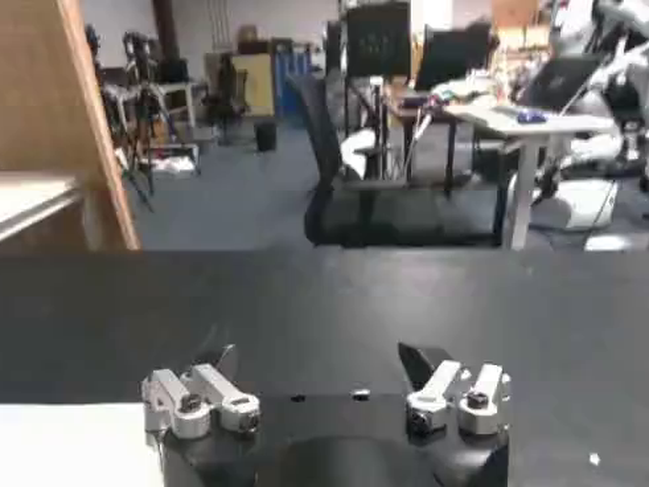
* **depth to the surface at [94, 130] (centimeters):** 102.8
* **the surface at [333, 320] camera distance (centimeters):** 45.7
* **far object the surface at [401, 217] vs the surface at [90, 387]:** surface at [401, 217]
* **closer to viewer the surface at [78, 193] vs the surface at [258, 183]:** surface at [78, 193]
